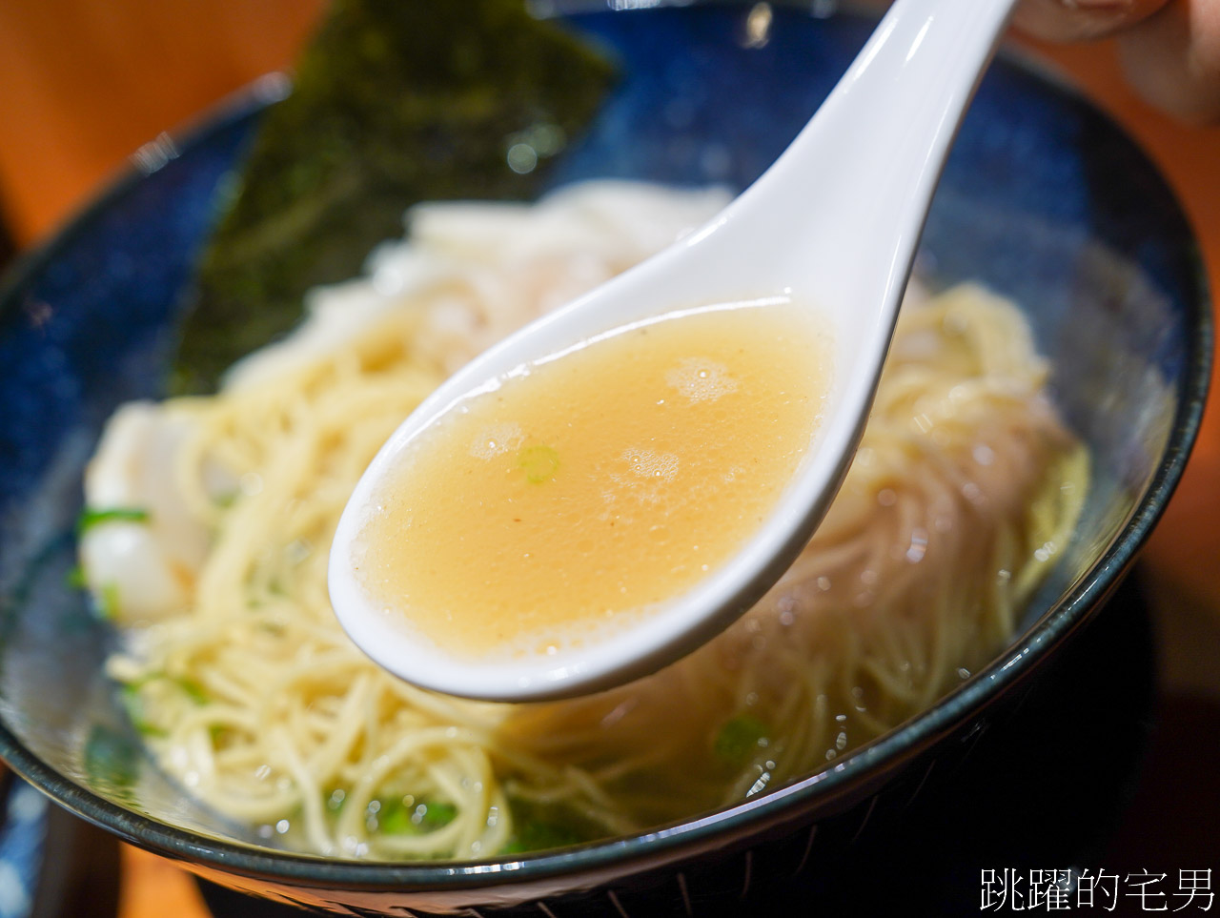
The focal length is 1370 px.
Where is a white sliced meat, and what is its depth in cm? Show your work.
Pixel: (152, 540)
Edges: (139, 401), (142, 622)
Apparent size = √((142 - 139)² + (622 - 401)²) = 221 px
True size ≈ 3.2 cm
Distance from the camera = focal length × true size / apparent size = 1370 × 3.2 / 221 = 19.8 cm
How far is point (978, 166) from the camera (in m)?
0.209
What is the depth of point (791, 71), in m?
0.231
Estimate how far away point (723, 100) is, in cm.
24.0
